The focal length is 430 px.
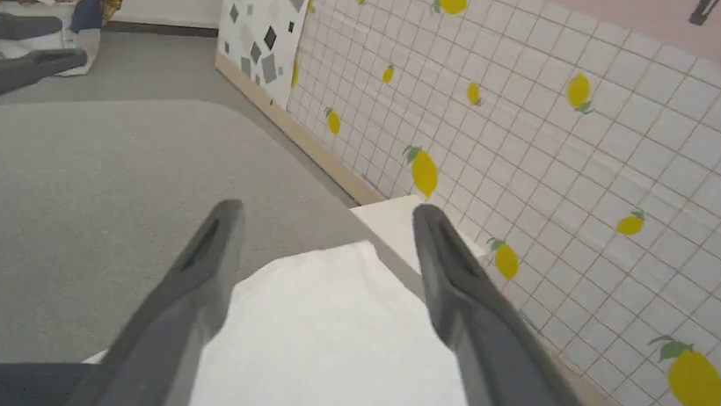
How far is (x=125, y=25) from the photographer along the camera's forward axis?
6.054 ft

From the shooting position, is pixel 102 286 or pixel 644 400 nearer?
pixel 102 286

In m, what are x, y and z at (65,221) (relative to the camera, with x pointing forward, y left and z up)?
(0.337, 0.246, -0.016)

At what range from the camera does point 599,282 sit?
817 mm

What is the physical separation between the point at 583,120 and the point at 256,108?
1.12m

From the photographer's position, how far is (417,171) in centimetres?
107.3

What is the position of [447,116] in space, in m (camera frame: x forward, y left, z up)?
(0.982, -0.193, 0.194)

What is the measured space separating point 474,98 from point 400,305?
65.0 cm

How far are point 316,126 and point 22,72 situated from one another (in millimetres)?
1137

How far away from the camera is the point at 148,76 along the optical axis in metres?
1.58

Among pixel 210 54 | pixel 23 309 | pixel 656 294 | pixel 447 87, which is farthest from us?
pixel 210 54

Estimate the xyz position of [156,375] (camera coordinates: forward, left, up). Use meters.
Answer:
(0.063, 0.030, -0.026)

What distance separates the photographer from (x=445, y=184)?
1.02m

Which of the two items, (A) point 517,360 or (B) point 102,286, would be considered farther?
(B) point 102,286

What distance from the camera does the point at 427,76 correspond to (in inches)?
39.40

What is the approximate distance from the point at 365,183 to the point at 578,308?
22.96 inches

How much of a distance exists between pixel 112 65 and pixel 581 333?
1737 millimetres

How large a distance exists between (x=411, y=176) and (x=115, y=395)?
104.4 cm

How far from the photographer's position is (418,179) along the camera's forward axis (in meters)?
1.07

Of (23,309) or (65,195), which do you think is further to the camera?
(65,195)

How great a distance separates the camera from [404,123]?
1.08 m

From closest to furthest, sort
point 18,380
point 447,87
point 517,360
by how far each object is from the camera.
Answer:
point 517,360 → point 18,380 → point 447,87

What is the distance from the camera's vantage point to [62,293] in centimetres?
28.2
